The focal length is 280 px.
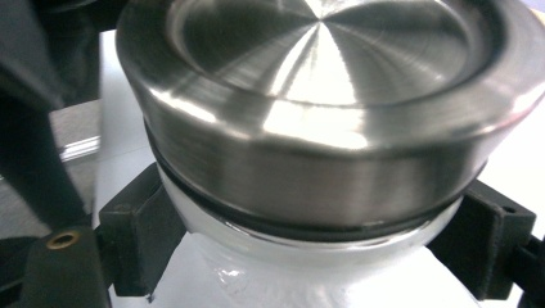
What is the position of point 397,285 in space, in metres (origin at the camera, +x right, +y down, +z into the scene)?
(0.072, 0.075, 0.159)

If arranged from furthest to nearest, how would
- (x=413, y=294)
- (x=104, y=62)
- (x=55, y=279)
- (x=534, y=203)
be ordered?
(x=104, y=62) > (x=534, y=203) > (x=413, y=294) > (x=55, y=279)

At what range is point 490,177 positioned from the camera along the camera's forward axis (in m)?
0.204

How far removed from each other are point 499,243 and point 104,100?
0.331 metres

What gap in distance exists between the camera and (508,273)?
0.224ft

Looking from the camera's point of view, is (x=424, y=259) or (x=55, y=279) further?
(x=424, y=259)

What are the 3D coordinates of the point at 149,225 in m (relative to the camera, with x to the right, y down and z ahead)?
(-0.029, 0.017, 0.067)

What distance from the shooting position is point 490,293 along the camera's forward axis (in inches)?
2.79

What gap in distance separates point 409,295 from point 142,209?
0.511 feet

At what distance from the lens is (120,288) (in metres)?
0.067

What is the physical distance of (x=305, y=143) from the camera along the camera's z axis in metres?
0.043

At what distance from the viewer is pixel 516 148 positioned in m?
0.221

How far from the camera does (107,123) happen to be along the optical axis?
26.8 cm

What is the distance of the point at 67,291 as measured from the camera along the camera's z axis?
45 millimetres

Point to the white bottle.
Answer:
[309,282]

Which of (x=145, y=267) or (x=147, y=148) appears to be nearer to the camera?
(x=145, y=267)
